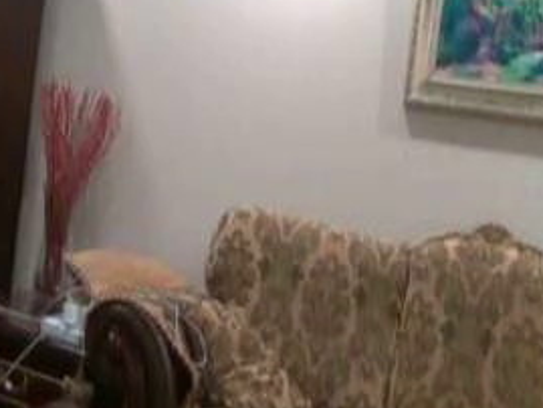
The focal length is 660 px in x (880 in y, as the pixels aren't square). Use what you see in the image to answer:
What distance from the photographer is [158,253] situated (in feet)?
9.769

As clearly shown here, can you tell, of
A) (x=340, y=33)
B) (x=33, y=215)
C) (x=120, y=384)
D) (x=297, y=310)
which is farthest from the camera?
(x=33, y=215)

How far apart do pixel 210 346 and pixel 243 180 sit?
3.026ft

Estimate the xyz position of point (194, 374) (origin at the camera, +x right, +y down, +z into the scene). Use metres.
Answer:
(-0.239, 0.392, 1.981)

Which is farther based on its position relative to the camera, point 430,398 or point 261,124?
point 261,124

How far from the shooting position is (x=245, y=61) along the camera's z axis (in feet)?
9.568

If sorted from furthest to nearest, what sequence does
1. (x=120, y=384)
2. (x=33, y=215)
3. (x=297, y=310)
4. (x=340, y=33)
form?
1. (x=33, y=215)
2. (x=340, y=33)
3. (x=297, y=310)
4. (x=120, y=384)

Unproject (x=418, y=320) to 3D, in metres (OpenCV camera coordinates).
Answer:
(0.502, 0.303, 2.319)

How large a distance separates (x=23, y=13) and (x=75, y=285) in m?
1.169

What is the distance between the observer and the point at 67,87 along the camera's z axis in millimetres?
2934

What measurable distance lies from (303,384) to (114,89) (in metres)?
1.460

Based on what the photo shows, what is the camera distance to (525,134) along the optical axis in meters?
2.573

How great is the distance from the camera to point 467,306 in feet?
7.485

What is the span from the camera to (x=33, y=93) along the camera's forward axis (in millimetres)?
3233

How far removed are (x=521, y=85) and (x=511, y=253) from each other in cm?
54.0

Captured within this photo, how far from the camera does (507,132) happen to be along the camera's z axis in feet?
8.505

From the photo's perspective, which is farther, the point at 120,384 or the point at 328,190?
the point at 328,190

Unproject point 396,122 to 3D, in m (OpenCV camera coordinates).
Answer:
(0.493, -0.244, 2.713)

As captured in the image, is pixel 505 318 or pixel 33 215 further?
pixel 33 215

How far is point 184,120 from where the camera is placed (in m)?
2.980

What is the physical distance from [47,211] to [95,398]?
1.135 meters

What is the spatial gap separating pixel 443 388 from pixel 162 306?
96.0 cm

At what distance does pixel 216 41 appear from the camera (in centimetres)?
296.0
